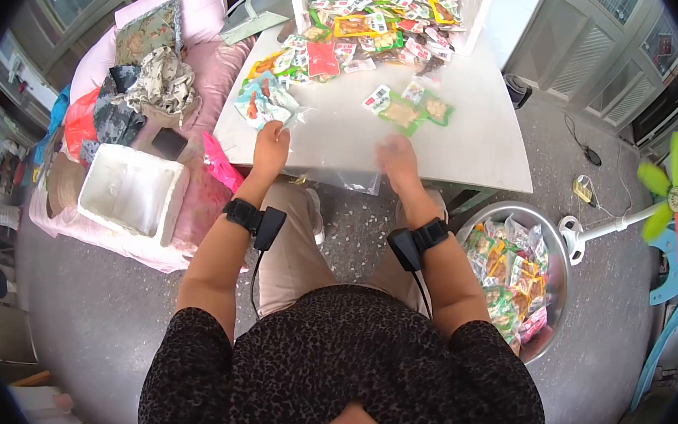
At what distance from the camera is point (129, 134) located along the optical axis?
0.586 meters

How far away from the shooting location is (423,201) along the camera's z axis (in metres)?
0.369

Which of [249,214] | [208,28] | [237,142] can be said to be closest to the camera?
[249,214]

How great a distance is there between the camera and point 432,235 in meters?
0.357

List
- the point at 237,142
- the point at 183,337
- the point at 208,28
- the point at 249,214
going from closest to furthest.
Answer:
the point at 183,337
the point at 249,214
the point at 237,142
the point at 208,28

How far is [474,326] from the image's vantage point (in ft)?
0.824

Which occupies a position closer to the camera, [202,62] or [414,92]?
[414,92]

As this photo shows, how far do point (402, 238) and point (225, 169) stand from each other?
407mm

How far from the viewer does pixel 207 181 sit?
2.039 ft

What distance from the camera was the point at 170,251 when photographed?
0.521 meters

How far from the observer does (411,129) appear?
1.655ft

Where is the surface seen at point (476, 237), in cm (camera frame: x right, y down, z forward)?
(48.8, 9.4, 78.8)

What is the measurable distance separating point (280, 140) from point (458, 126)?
16.32 inches

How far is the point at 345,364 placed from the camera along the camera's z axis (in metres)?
0.215

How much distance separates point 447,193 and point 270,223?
2.617ft

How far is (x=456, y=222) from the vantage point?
919mm

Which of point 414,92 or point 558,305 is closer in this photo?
point 414,92

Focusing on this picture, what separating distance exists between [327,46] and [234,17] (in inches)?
22.26

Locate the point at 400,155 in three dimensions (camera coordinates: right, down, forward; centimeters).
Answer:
(10.2, -9.4, 39.7)

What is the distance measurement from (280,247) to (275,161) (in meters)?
0.183

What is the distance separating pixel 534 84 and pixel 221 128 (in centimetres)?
150.3

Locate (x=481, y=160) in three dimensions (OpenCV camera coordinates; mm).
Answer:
(327, -118, 494)

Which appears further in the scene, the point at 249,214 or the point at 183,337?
the point at 249,214
